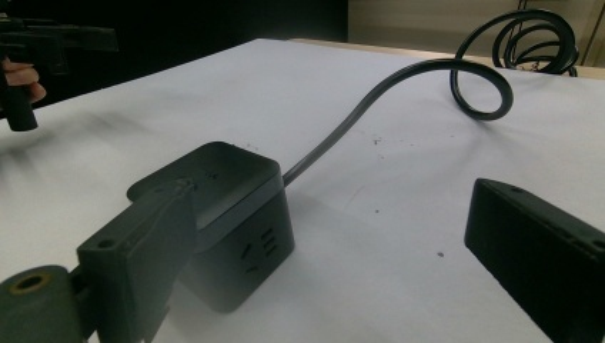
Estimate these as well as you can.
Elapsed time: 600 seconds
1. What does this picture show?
A black power strip with a coiled cable sits on a white tabletop between two dark gripper fingers, with a hand and another dark device at the left edge.
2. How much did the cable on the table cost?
Can't tell from the photo
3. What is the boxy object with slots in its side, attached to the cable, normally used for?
Plugging in electrical devices
4. Report the depth value at the surface at 278,80.
44.2cm.
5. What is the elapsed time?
600 seconds
6. Measure the surface at 92,135 to the cube seen at 236,207, straight line.
32.6cm.
